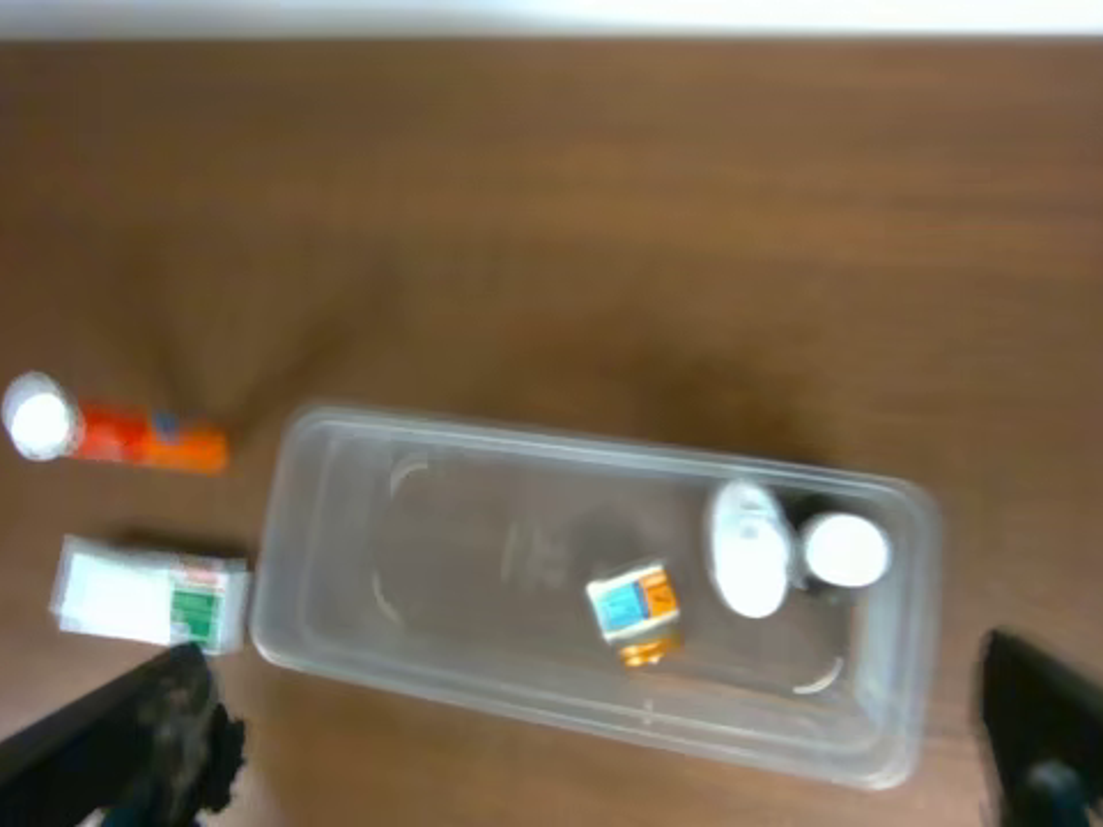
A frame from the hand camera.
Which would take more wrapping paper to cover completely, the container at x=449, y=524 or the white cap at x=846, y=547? the container
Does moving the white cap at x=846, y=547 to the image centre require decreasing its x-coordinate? yes
